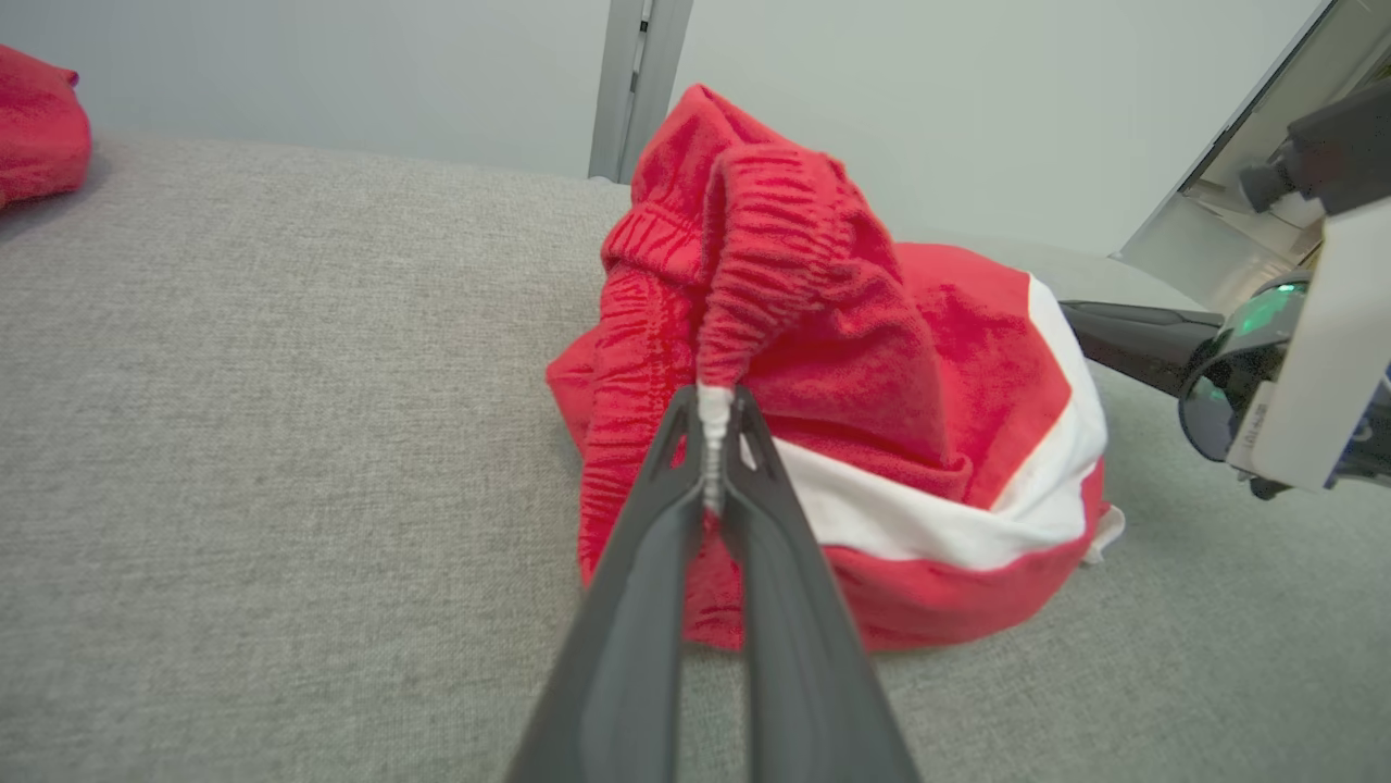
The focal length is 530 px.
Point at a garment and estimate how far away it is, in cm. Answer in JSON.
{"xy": [900, 351], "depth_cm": 10.3}
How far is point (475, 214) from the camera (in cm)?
24.1
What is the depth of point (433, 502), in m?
0.13
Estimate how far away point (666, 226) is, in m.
0.13
